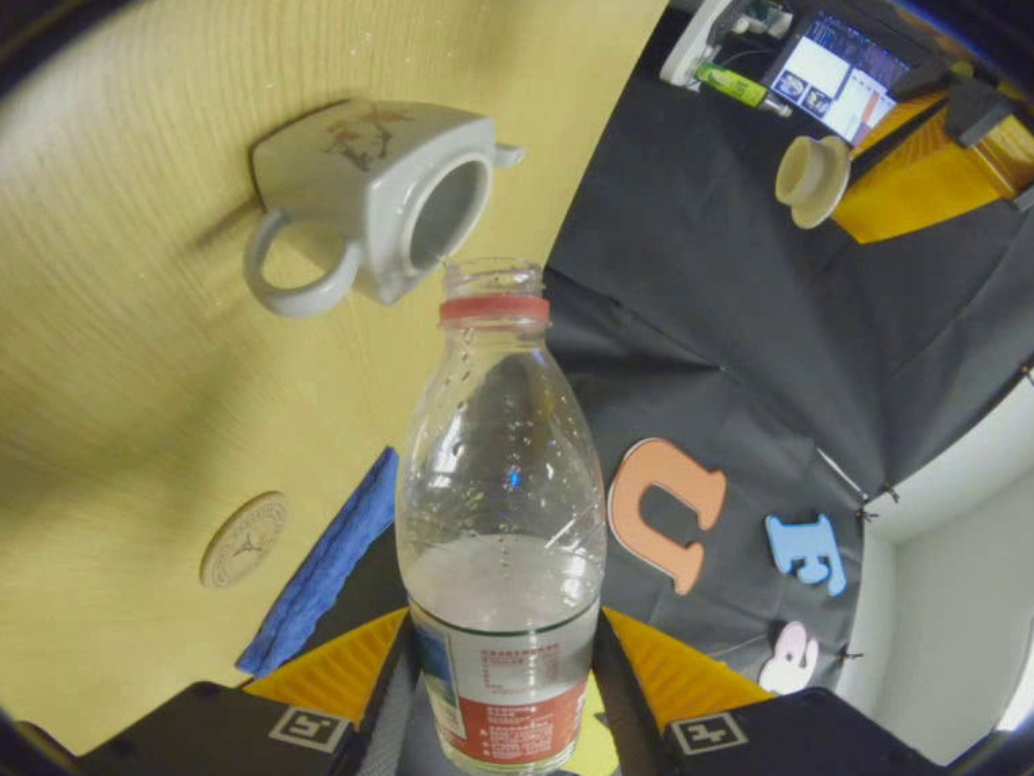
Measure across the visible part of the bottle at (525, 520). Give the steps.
True span: about 5.4 cm
Edge pixels: (395, 520), (604, 520)
Apparent span = 604 - 395 = 209 px
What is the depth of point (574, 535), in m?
0.103
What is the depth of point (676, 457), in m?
0.965
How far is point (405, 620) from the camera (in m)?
0.123
